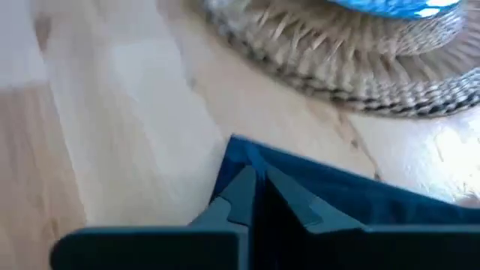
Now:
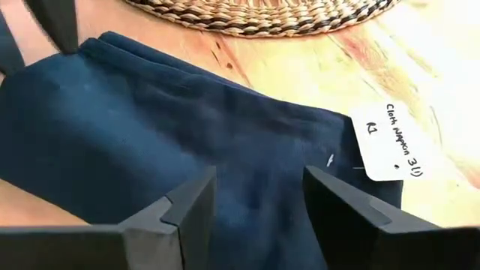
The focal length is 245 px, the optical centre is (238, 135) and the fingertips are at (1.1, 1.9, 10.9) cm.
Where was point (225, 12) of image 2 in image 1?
[349, 82]
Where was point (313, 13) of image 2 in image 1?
[430, 95]
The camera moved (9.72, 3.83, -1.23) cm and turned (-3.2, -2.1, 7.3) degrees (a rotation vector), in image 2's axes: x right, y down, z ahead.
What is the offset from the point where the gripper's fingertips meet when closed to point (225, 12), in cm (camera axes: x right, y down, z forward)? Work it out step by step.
Match in image 1: (349, 82)
Lens distortion: small
Without the rotation = (349, 82) rotated by (3.2, 2.1, -7.3) degrees = (353, 52)
Disparity in x = 353 - 225 = 128 px
Pixels from centre = 353 - 238 = 115 px
Depth = (focal length * move right - pixels from centre * move ahead) / disparity = (245 * 9.72 - 115 * (-1.23)) / 128 = (2381.4 - (-141.45)) / 128 = 2522.85 / 128 = 19.7 cm
Right of the camera = (x - centre x) * depth / focal length = (225 - 238) * 19.7 / 245 = -1.0 cm
Down from the camera = (y - centre y) * depth / focal length = (12 - 135) * 19.7 / 245 = -9.9 cm
From the fingertips = (right, down, depth) - fingertips = (-1.0, -9.9, 19.7) - (1.1, 1.9, 10.9) = (-2.1, -11.8, 8.8) cm
Would closing now pinch that exact spot? no
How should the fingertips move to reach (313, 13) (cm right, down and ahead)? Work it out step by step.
Match in image 1: (430, 95)
Lens distortion: small
Without the rotation = (430, 95) rotated by (3.2, 2.1, -7.3) degrees = (440, 54)
Disparity in x = 440 - 313 = 127 px
Pixels from centre = 440 - 238 = 202 px
Depth = (focal length * move right - pixels from centre * move ahead) / disparity = (245 * 9.72 - 202 * (-1.23)) / 127 = (2381.4 - (-248.46)) / 127 = 2629.86 / 127 = 20.7 cm
Right of the camera ~ 6.5 cm
Down from the camera ~ -10.5 cm
From the fingertips = (right, down, depth) - fingertips = (6.5, -10.5, 20.7) - (1.1, 1.9, 10.9) = (5.4, -12.4, 9.8) cm
Would closing now pinch that exact spot? no
